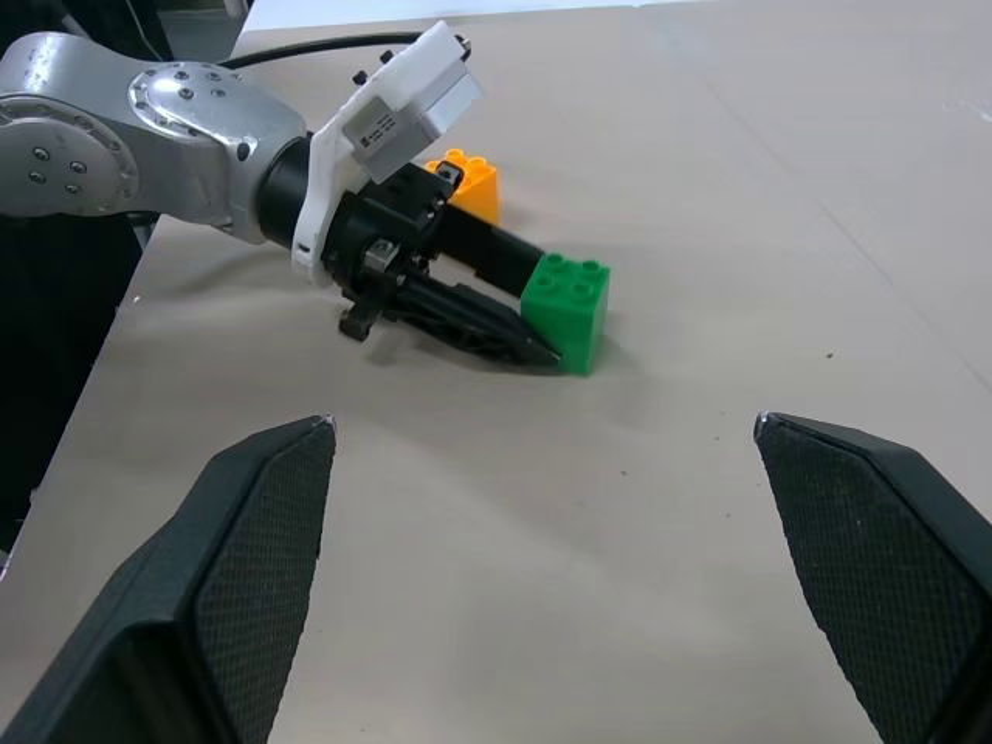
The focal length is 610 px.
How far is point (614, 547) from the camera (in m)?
0.204
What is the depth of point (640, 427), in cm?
24.0
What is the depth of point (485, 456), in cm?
23.2
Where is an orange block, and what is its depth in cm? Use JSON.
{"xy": [476, 194], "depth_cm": 30.6}
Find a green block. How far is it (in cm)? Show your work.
Pixel: (563, 301)
Opposite edges: (555, 349), (571, 261)
Apparent size = sqrt((571 - 555)**2 + (349 - 261)**2) = 89 px
True size ~ 3.8 cm
Depth = focal length * true size / apparent size = 610 * 3.8 / 89 = 26.0 cm
